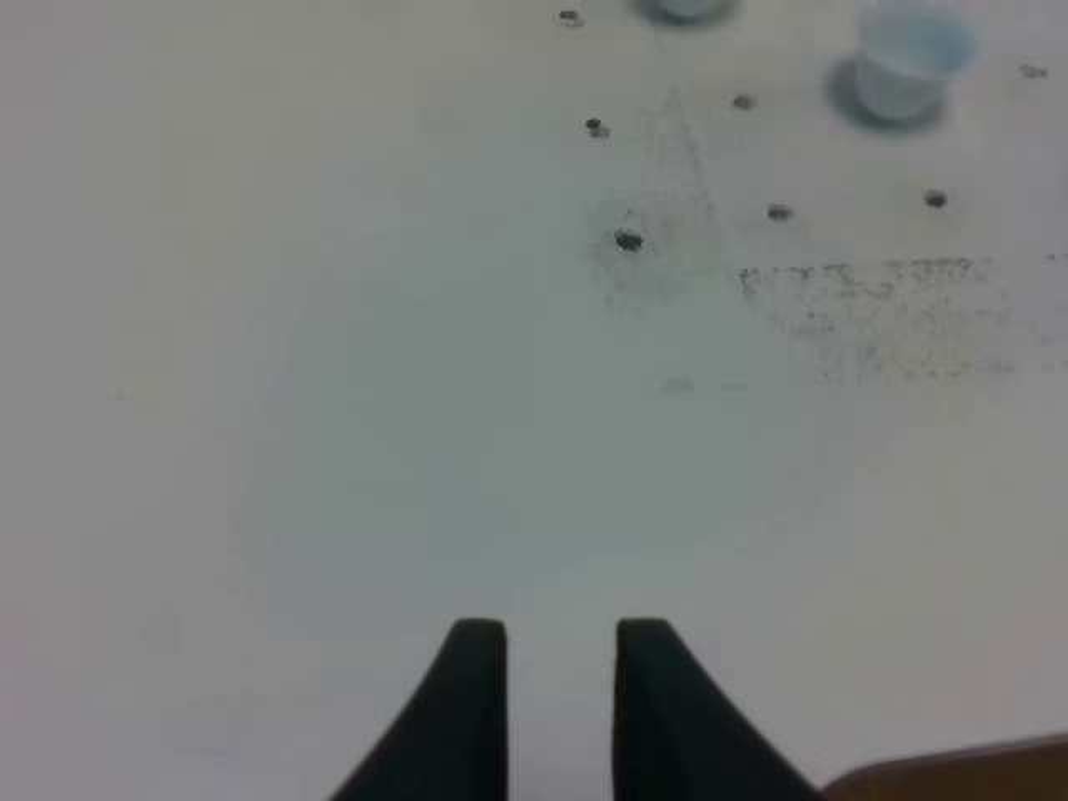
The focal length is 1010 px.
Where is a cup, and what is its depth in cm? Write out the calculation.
Pixel: (918, 42)
Edges: (856, 60), (968, 60)
Span in pixels = 968 - 856 = 112 px
Actual span ~ 4.7 cm
Depth = focal length * actual span / span in pixels = 1010 * 4.7 / 112 = 42.4 cm
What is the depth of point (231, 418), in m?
0.371
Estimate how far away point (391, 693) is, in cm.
32.3
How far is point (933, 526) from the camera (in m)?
0.366
